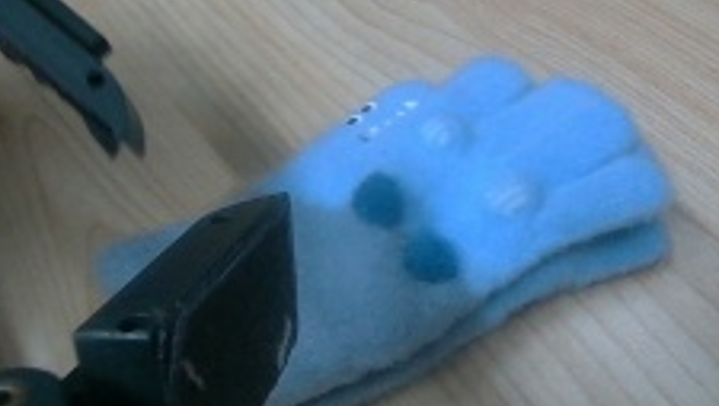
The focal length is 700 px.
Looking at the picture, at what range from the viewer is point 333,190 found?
178 mm

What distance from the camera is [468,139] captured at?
184mm

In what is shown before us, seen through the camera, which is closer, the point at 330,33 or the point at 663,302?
the point at 663,302

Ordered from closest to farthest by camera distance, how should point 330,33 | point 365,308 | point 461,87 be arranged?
point 365,308 < point 461,87 < point 330,33

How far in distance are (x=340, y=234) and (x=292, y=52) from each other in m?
0.099

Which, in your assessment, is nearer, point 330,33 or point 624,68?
point 624,68

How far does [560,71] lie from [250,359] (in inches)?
6.35

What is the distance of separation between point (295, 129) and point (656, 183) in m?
0.113

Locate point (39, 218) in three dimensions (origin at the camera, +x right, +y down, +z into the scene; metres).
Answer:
(-0.094, 0.005, 0.227)

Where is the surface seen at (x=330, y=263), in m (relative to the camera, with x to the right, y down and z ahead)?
(-0.006, 0.014, 0.165)

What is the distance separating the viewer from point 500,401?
0.160m

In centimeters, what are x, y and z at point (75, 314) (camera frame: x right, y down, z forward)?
(-7.5, 3.0, 20.4)

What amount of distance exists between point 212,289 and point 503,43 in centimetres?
17.4

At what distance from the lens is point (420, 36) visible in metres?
0.237

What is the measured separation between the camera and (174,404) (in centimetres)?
7.0

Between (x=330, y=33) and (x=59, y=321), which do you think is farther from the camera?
(x=330, y=33)

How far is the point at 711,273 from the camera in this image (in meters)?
0.164

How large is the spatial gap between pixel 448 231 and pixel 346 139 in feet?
0.135

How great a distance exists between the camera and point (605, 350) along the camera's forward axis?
16.0cm

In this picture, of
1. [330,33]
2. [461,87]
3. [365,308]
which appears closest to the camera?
[365,308]

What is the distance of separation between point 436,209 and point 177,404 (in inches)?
4.25

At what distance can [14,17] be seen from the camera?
0.471 feet

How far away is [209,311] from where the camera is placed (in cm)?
7.6
